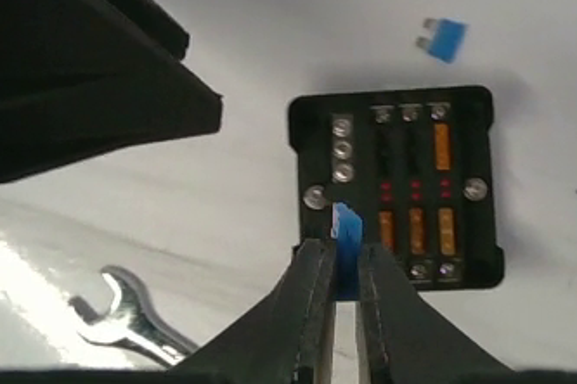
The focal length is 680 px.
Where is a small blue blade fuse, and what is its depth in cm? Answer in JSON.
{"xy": [349, 232], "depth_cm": 14.3}
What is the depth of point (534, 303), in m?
0.30
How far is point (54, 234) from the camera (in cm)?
32.6
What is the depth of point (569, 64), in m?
0.31
